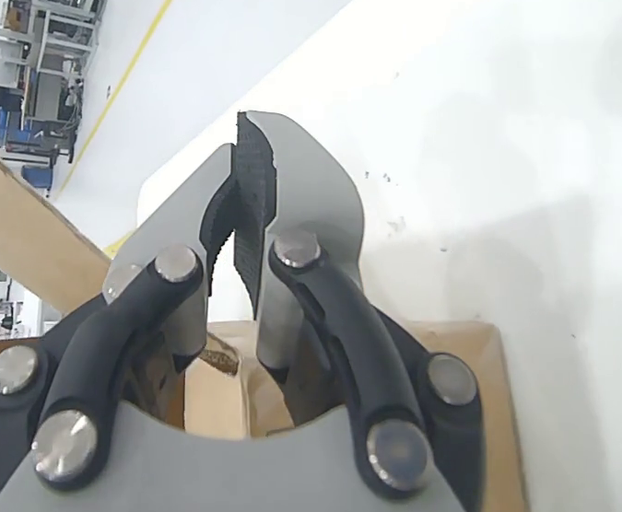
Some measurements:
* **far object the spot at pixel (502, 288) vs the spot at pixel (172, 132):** spot at pixel (172, 132)
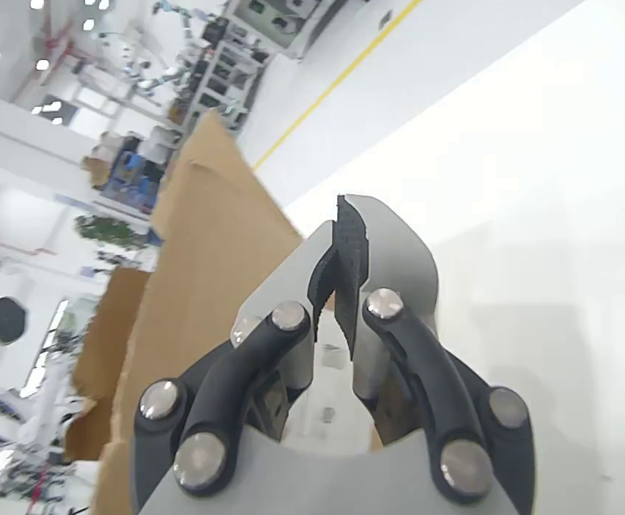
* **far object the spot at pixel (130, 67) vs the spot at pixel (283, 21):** spot at pixel (130, 67)
